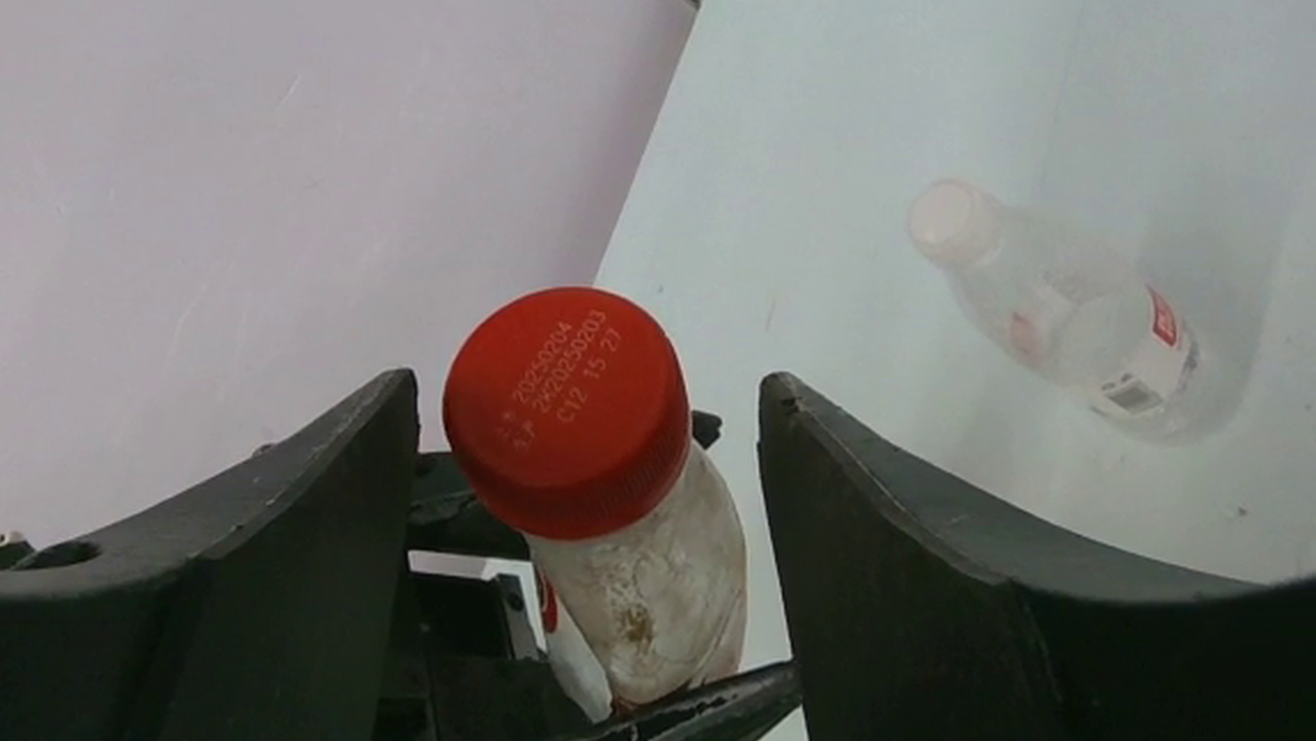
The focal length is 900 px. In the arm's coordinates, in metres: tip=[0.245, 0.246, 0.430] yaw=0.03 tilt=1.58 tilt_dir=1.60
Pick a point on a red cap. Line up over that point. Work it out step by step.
Red cap: at (565, 391)
Where the gripper would land: (585, 393)
Error right in the image: about 0.002 m
Error up in the image: about -0.003 m
Image right, in the arm's axes = (cos(yaw), sin(yaw)) = (cos(0.03), sin(0.03)) = (1.000, 0.030)
Image up, in the arm's axes = (-sin(yaw), cos(yaw)) = (-0.030, 1.000)
Move = error right * image right + error up * image up = 0.002 * (1.000, 0.030) + (-0.003) * (-0.030, 1.000) = (0.002, -0.003) m
Target = tip + move = (0.245, 0.246) + (0.002, -0.003) = (0.247, 0.243) m
Length of the move = sqrt(0.002^2 + (-0.003)^2) = 0.004 m
Lined up before the move (within 0.02 m)? 0.004 < 0.02, so yes
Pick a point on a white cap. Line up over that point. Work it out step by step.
White cap: at (957, 216)
Where the gripper would land: (585, 393)
Error right in the image: about 0.006 m
Error up in the image: about 0.154 m
Image right, in the arm's axes = (cos(yaw), sin(yaw)) = (cos(0.03), sin(0.03)) = (1.000, 0.030)
Image up, in the arm's axes = (-sin(yaw), cos(yaw)) = (-0.030, 1.000)
Move = error right * image right + error up * image up = 0.006 * (1.000, 0.030) + 0.154 * (-0.030, 1.000) = (0.001, 0.154) m
Target = tip + move = (0.245, 0.246) + (0.001, 0.154) = (0.246, 0.400) m
Length of the move = sqrt(0.001^2 + 0.154^2) = 0.154 m
Lined up before the move (within 0.02 m)? 0.154 >= 0.02, so no
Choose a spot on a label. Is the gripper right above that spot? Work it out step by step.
Label: at (1156, 372)
Where the gripper would land: (585, 393)
Error right in the image: about 0.017 m
Error up in the image: about 0.142 m
Image right, in the arm's axes = (cos(yaw), sin(yaw)) = (cos(0.03), sin(0.03)) = (1.000, 0.030)
Image up, in the arm's axes = (-sin(yaw), cos(yaw)) = (-0.030, 1.000)
Move = error right * image right + error up * image up = 0.017 * (1.000, 0.030) + 0.142 * (-0.030, 1.000) = (0.013, 0.143) m
Target = tip + move = (0.245, 0.246) + (0.013, 0.143) = (0.258, 0.389) m
Length of the move = sqrt(0.013^2 + 0.143^2) = 0.144 m
Lined up (within 0.02 m)? 0.144 >= 0.02, so no
